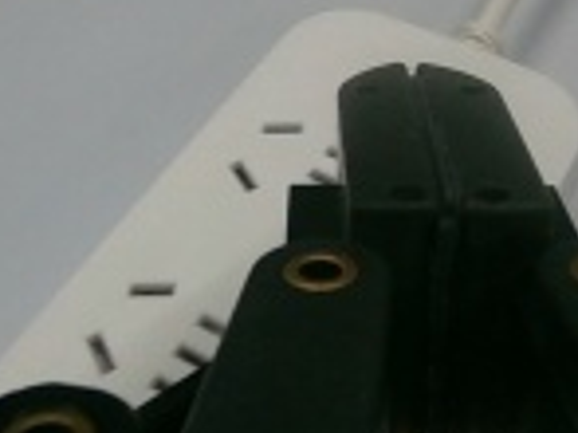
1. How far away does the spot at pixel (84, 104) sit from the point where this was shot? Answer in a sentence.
Its depth is about 22.3 cm.
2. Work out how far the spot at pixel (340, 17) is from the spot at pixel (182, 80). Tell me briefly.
approx 5.5 cm
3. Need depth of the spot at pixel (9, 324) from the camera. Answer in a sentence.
That's 18.6 cm.
